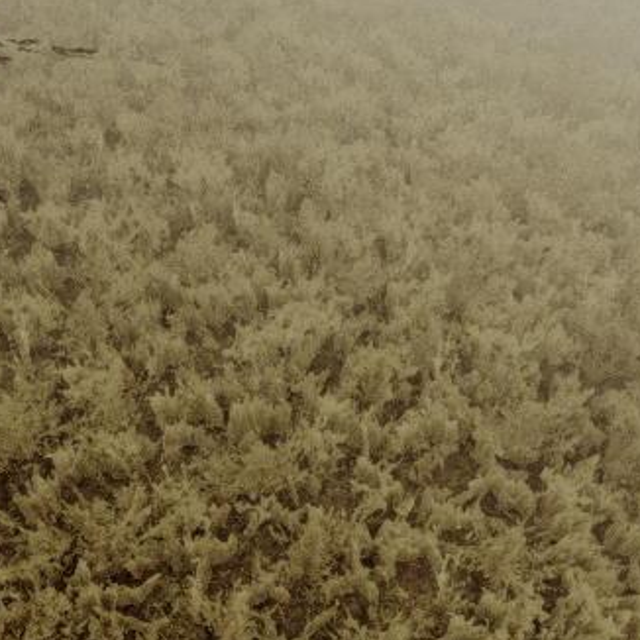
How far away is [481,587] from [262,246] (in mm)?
3746

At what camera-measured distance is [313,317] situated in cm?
482

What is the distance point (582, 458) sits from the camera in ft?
16.3

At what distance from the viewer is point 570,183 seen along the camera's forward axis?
23.6 feet

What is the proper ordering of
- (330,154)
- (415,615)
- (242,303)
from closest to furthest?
(415,615), (242,303), (330,154)

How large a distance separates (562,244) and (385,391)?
125 inches

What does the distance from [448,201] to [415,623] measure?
15.0 feet

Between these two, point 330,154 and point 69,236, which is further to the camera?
point 330,154

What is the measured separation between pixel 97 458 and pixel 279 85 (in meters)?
5.90

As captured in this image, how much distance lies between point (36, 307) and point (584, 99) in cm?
745

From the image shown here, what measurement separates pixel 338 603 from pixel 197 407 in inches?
73.8

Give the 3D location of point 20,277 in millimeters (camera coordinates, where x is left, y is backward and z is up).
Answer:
(2570, -5487, 327)

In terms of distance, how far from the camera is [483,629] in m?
3.56

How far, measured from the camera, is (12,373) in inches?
196

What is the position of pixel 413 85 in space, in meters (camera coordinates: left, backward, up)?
(-1.33, -9.44, 3.26)

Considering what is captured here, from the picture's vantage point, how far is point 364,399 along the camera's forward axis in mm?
5141

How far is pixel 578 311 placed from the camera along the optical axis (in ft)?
19.2

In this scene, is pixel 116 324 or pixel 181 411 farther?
pixel 116 324

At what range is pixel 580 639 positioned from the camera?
359 cm

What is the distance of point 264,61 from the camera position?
871 cm

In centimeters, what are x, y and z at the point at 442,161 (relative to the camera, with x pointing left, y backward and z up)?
(-145, -772, 181)

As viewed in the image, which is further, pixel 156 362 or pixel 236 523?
pixel 156 362

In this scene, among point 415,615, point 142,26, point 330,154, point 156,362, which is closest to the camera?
point 415,615
